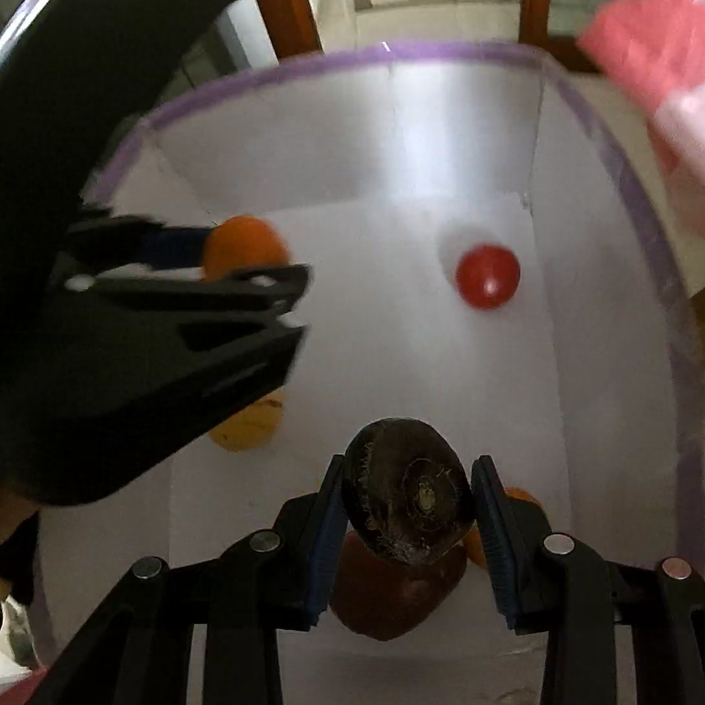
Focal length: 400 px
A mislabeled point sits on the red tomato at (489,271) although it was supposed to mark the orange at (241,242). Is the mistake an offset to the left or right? right
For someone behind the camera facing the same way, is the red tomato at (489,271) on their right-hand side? yes
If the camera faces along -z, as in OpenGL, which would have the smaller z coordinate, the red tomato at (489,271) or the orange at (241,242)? the red tomato
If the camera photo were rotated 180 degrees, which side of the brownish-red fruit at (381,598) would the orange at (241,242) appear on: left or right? right
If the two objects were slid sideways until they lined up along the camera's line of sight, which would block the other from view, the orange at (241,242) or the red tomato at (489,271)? the orange
